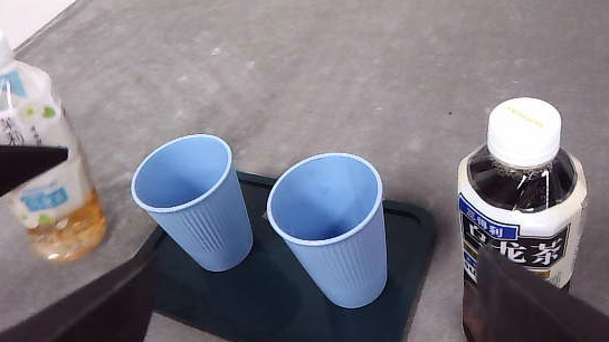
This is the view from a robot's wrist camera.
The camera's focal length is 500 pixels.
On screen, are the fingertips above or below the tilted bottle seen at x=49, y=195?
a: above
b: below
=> b: below
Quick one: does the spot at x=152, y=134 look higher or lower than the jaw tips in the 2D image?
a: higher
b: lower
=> a: higher
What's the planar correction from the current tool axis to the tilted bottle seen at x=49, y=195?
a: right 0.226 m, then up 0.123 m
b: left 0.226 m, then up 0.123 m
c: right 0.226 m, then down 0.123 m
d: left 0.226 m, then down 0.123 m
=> d: left 0.226 m, then down 0.123 m
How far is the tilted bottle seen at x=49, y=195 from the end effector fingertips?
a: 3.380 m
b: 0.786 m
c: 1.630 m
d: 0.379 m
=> d: 0.379 m
